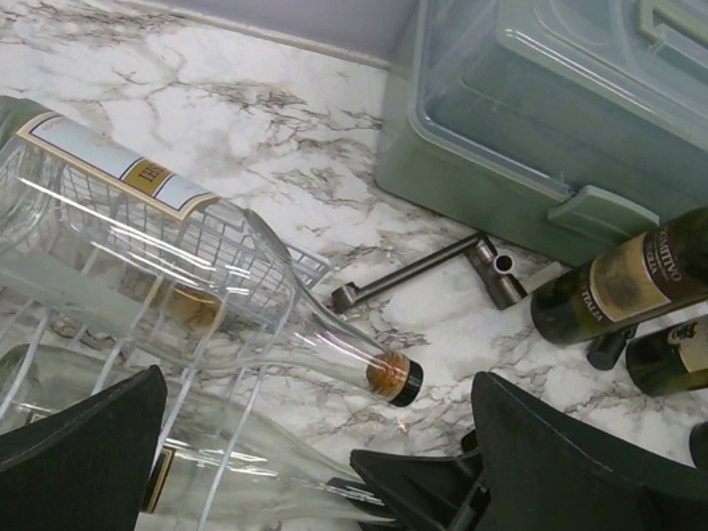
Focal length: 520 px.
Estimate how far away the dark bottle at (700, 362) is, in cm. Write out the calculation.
Real size ≈ 6.9 cm
Edges: (691, 321), (706, 386)
Size in pixels = √((706 - 691)² + (386 - 321)²) = 67 px
Distance = focal length · real size / size in pixels = 520 · 6.9 / 67 = 53.6 cm
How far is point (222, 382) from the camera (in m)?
0.420
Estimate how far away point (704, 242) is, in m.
0.406
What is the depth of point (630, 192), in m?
0.476
